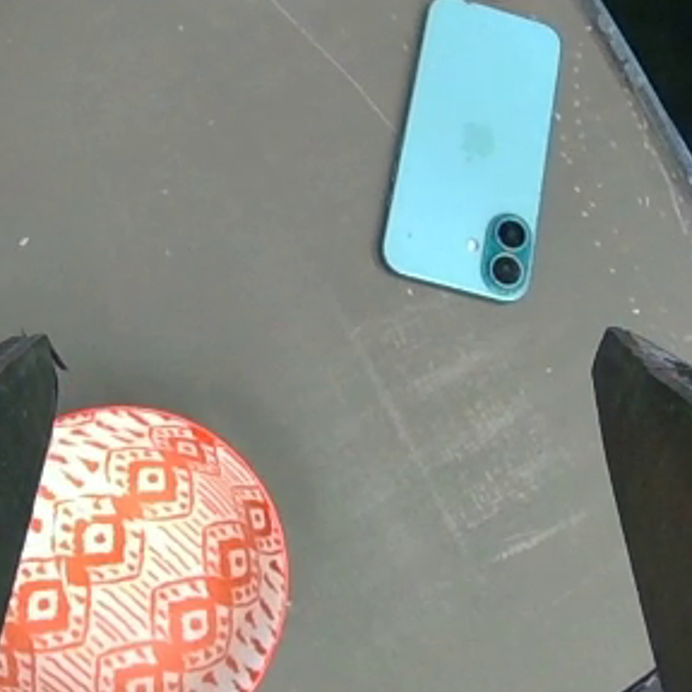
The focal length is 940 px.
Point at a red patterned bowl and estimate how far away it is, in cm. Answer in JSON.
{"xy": [145, 618], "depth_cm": 35.4}
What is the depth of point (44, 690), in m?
0.326
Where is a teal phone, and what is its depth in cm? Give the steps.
Pixel: (464, 200)
Endpoints: (405, 136), (543, 159)
Apparent size = sqrt((543 - 405)^2 + (159 - 136)^2) = 140 px
True size ≈ 6.8 cm
Depth = focal length * true size / apparent size = 940 * 6.8 / 140 = 45.7 cm
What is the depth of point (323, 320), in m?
0.413
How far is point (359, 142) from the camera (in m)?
0.440
